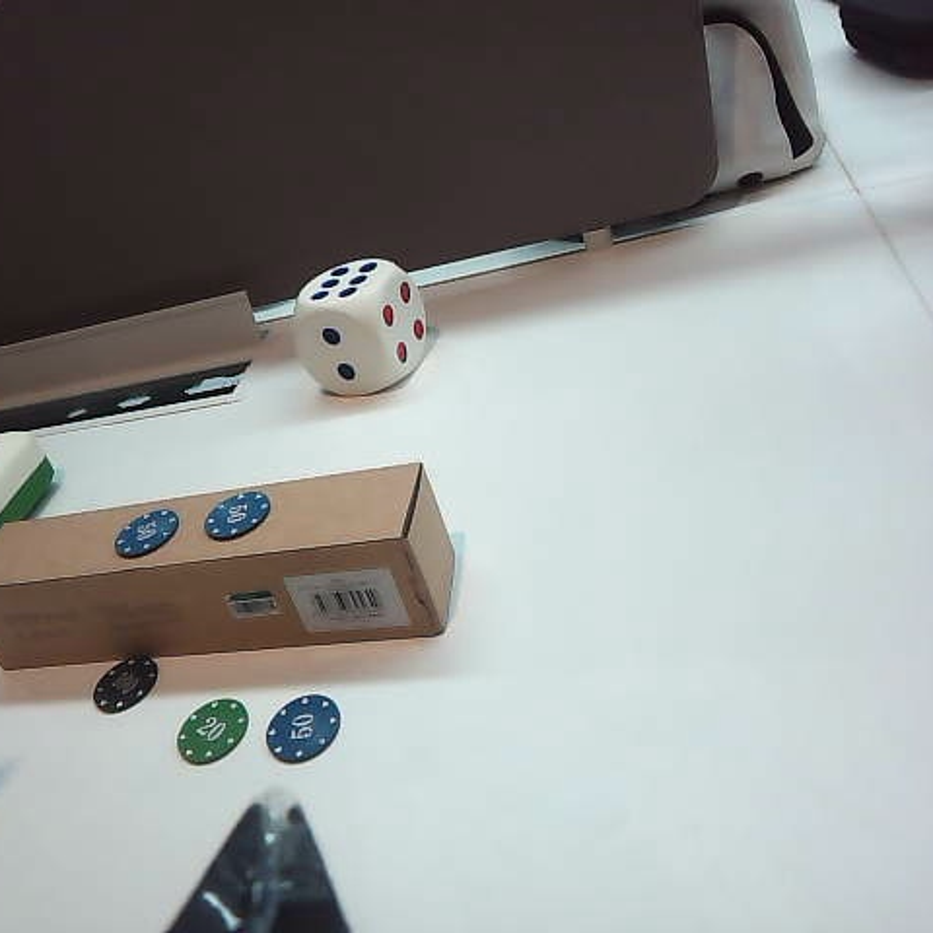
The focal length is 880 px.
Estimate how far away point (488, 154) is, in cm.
74.5
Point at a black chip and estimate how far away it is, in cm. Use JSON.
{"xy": [123, 685], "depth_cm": 51.1}
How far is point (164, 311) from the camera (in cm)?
87.0
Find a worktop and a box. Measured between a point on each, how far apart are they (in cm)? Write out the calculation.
Worktop: pixel (735, 584), depth ≈ 42.6 cm
Box: pixel (208, 576), depth ≈ 47.5 cm
Offset in the image plane ≈ 26.1 cm
Depth offset = 47.5 - 42.6 = 4.9 cm
Distance = √(offset in the image plane² + depth offset²) = √(26.1² + 4.9²) = 26.6 cm
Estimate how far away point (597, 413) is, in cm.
57.9
